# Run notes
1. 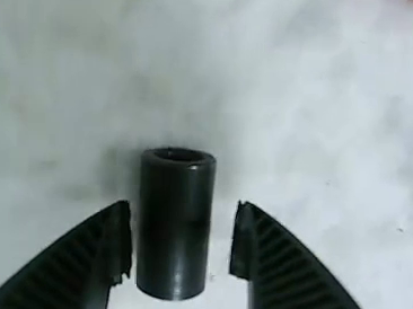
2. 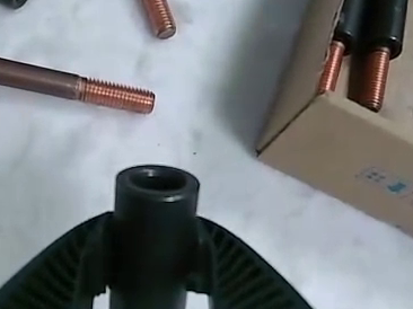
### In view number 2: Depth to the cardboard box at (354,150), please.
17.0 cm.

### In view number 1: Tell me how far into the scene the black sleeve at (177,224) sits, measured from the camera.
11.4 cm.

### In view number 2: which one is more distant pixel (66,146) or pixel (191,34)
Pixel (191,34).

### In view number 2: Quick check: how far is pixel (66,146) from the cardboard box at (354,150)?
9.8 cm.

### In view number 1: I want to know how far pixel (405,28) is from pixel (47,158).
8.9 cm.

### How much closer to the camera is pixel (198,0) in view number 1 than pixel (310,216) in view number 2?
7.7 cm.

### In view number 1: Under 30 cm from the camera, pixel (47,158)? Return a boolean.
True

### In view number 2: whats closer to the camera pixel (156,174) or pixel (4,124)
Pixel (156,174).

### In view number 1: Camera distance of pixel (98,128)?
11.8 cm.

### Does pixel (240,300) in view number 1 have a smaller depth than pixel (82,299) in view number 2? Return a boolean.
False

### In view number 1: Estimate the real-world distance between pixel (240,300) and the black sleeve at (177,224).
3.1 cm.

